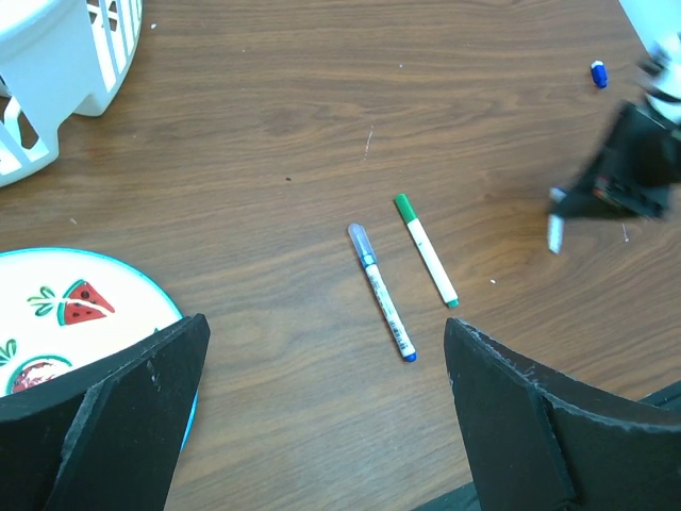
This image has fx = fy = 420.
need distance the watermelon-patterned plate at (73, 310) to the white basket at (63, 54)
Approx. 175 mm.
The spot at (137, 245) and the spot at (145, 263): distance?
Approx. 17 mm.
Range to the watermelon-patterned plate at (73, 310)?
Approx. 302 mm.
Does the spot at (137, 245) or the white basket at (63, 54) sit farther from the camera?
The spot at (137, 245).
